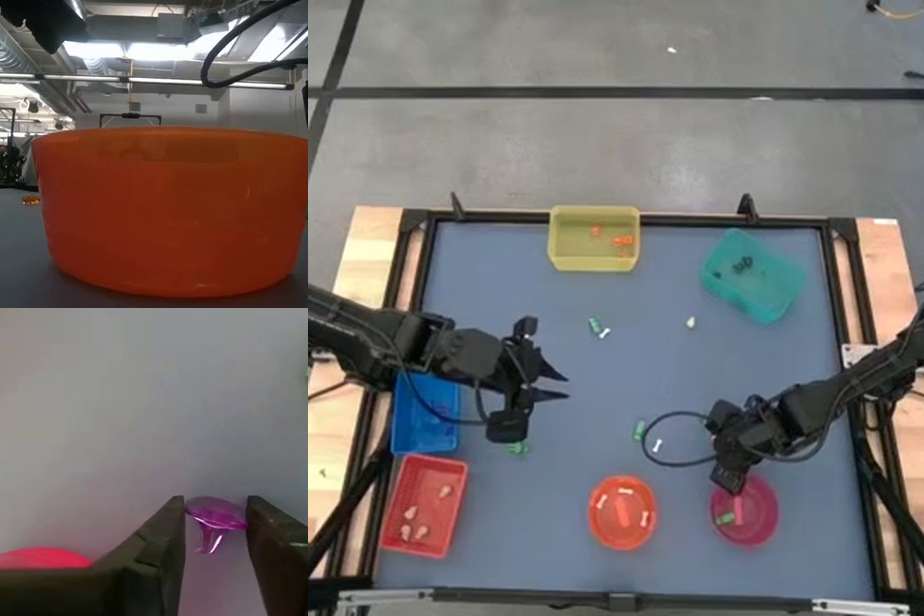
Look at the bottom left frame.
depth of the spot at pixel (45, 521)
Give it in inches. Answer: It's 5.2 in away.
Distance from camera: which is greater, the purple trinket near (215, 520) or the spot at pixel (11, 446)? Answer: It would be the spot at pixel (11, 446).
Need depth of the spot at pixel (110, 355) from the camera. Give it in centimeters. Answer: Looks like 11.2 cm.
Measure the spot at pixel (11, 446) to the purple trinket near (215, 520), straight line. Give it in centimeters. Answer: Around 9.3 cm.
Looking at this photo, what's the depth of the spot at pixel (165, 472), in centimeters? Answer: Around 11.0 cm.
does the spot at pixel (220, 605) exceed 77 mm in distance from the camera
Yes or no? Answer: Yes.
